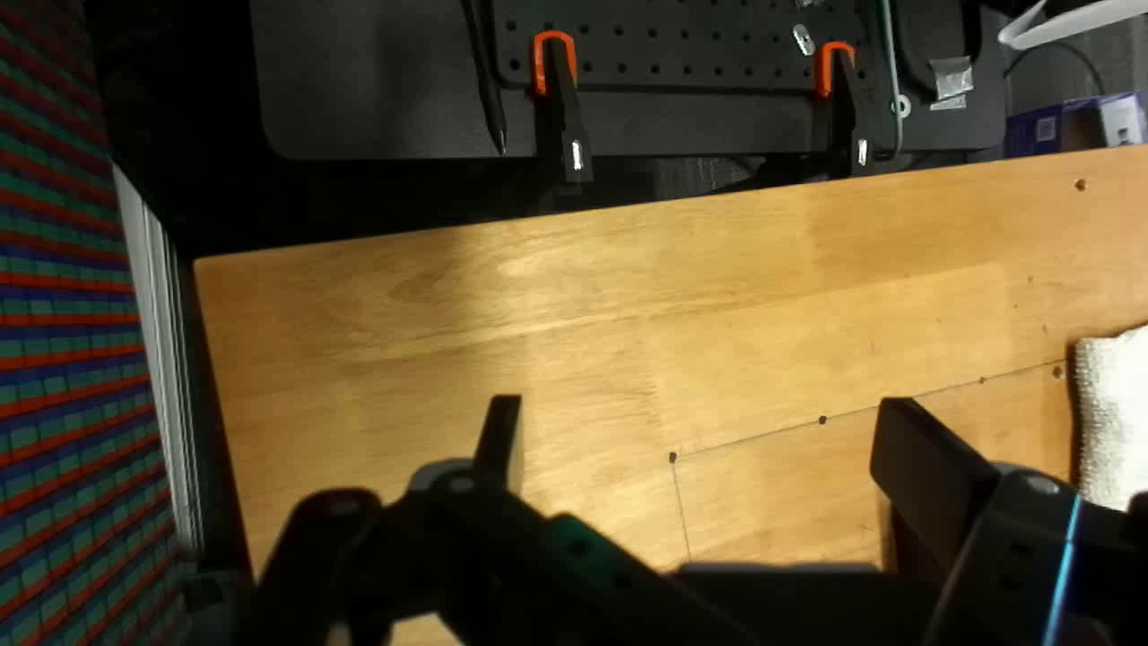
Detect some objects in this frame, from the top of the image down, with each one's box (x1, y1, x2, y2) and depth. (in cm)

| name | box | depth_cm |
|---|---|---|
| black pen | [463, 0, 507, 155] | 43.7 |
| orange and black clamp | [531, 31, 593, 184] | 42.1 |
| orange and black clamp | [815, 41, 879, 179] | 50.6 |
| white towel | [1074, 327, 1148, 511] | 45.8 |

